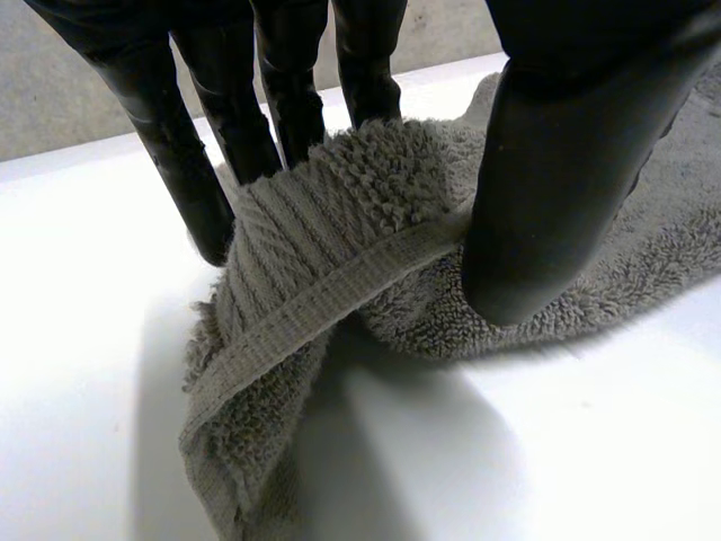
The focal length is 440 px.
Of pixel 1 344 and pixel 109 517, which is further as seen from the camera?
pixel 1 344

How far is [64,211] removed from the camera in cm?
38.8

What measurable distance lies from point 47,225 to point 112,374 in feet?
0.669

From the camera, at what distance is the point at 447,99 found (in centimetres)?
52.7

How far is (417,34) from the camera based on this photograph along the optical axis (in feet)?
2.396

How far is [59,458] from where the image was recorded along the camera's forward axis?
0.205 metres

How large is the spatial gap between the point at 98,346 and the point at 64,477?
0.079 meters

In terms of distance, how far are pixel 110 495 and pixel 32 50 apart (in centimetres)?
61.0

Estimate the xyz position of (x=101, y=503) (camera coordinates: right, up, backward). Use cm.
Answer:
(-11.1, -9.8, -18.7)

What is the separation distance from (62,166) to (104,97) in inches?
5.88

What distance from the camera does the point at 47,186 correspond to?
456 mm

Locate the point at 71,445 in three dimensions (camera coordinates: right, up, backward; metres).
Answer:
(-0.138, -0.082, -0.209)

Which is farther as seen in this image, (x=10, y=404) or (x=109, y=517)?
(x=10, y=404)

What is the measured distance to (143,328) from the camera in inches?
10.42

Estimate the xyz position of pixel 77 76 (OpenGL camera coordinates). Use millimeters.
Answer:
(-379, 264, -584)

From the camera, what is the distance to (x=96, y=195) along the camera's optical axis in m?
0.409

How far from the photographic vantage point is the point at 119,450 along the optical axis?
0.676 ft

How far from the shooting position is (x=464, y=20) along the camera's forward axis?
0.749m

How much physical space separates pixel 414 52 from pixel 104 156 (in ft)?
1.666

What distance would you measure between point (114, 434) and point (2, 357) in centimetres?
10.0
